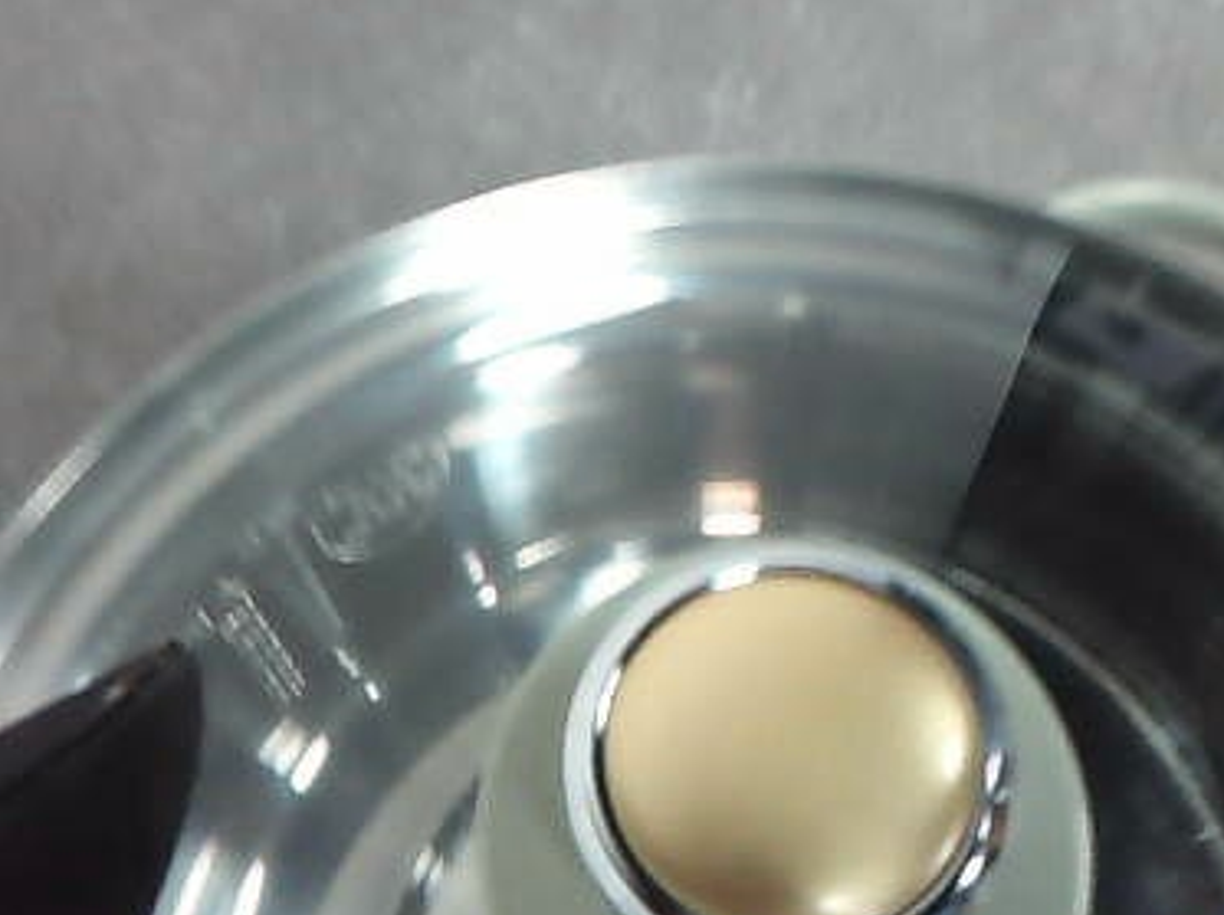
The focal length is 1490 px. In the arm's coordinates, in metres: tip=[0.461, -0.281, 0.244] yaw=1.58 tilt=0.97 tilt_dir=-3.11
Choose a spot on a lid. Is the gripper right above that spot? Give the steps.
Lid: pixel (451, 454)
Going straight down, the gripper lands at: (713, 777)
Gap right in the image ≈ -0.044 m
Gap up in the image ≈ 0.078 m
Image right, in the arm's axes = (cos(yaw), sin(yaw)) = (cos(1.58), sin(1.58)) = (-0.009, 1.000)
Image up, in the arm's axes = (-sin(yaw), cos(yaw)) = (-1.000, -0.009)
Move = gap right × image right + gap up × image up = -0.044 × (-0.009, 1.000) + 0.078 × (-1.000, -0.009) = (-0.078, -0.045) m
Goal = tip + move = (0.461, -0.281) + (-0.078, -0.045) = (0.383, -0.326) m
Distance to move = √((-0.078)² + (-0.045)²) = 0.090 m
Lined up (within 0.02 m)? 0.090 ≥ 0.02, so no
